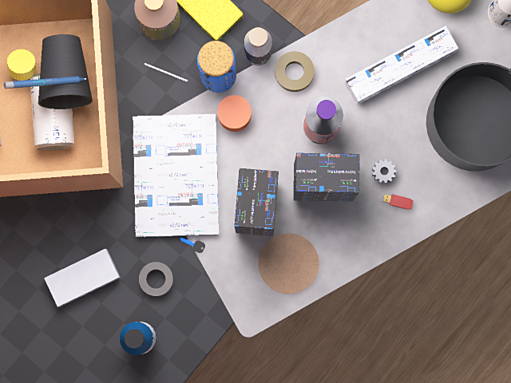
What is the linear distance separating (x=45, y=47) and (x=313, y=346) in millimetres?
1008

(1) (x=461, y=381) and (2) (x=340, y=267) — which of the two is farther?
(1) (x=461, y=381)

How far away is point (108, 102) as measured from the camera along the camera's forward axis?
2133mm

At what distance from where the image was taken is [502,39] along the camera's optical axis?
7.550 ft

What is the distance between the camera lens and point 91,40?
2299 mm

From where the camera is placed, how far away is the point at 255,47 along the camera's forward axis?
2.189 meters

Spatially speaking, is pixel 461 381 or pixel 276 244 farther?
pixel 461 381

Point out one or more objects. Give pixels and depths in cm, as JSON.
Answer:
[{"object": "pen", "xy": [42, 82], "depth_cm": 211.7}, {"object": "bottle", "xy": [137, 337], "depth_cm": 212.8}]

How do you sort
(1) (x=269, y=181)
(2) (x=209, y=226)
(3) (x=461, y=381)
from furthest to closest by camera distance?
(3) (x=461, y=381)
(2) (x=209, y=226)
(1) (x=269, y=181)

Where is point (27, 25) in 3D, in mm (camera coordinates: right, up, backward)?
(-386, 280, -2302)

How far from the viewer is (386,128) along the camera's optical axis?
7.502 feet

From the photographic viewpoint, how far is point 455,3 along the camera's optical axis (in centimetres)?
224.3

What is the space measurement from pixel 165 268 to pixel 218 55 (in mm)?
368

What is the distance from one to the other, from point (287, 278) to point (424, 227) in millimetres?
245

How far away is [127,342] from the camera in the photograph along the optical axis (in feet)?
6.981

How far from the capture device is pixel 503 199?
2.911 metres

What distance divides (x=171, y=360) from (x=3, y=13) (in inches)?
24.89

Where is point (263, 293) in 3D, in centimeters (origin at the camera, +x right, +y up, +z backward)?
(1.3, -16.9, -226.0)
